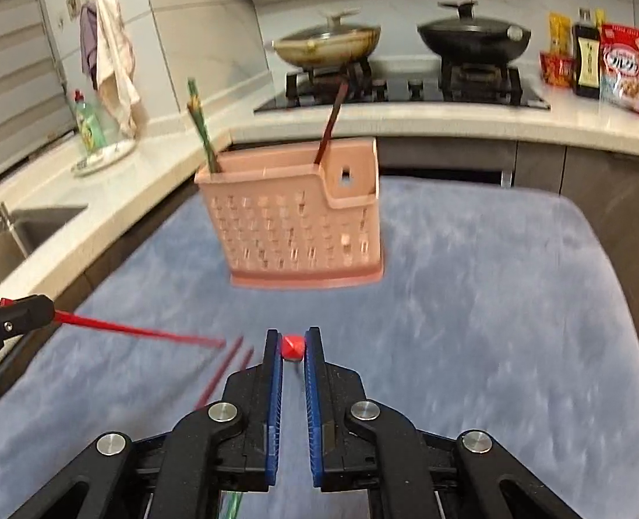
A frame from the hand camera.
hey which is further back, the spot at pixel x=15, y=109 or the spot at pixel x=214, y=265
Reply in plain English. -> From the camera's viewpoint, the farther of the spot at pixel x=15, y=109 and the spot at pixel x=214, y=265 is the spot at pixel x=15, y=109.
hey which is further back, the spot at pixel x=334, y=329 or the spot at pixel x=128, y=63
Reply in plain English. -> From the camera's viewpoint, the farther of the spot at pixel x=334, y=329 and the spot at pixel x=128, y=63 is the spot at pixel x=128, y=63.
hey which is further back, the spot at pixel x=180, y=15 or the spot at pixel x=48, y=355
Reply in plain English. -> From the camera's viewpoint, the farther of the spot at pixel x=180, y=15 and the spot at pixel x=48, y=355 is the spot at pixel x=180, y=15.
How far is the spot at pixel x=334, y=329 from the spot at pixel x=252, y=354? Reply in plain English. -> Between the spot at pixel x=334, y=329 and the spot at pixel x=252, y=354, the distance is 8.6 cm.
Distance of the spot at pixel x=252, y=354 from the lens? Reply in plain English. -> In camera coordinates, the spot at pixel x=252, y=354 has a depth of 34.9 cm.
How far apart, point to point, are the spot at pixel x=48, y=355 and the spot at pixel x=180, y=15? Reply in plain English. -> A straight line from the spot at pixel x=48, y=355 to the spot at pixel x=180, y=15 would be 90.8 cm long.
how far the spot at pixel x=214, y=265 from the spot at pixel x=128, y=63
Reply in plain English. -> The spot at pixel x=214, y=265 and the spot at pixel x=128, y=63 sit about 72.3 cm from each other.
